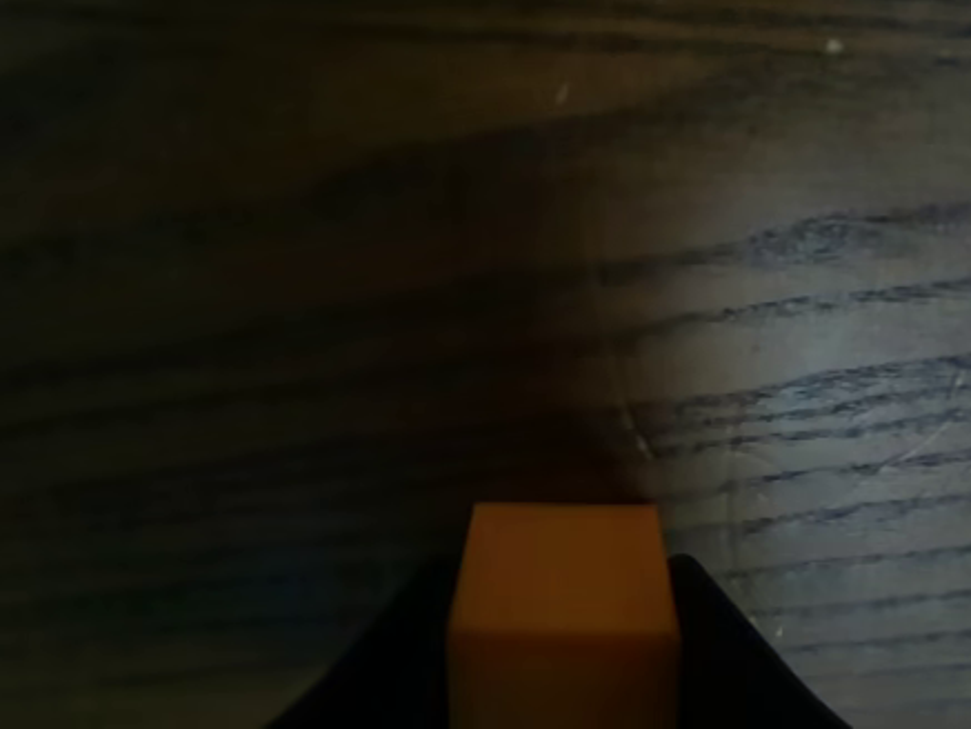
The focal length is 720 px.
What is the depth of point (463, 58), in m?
0.09
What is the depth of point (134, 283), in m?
0.09
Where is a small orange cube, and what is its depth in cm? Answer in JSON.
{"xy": [565, 643], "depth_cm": 7.9}
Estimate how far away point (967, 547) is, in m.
0.11
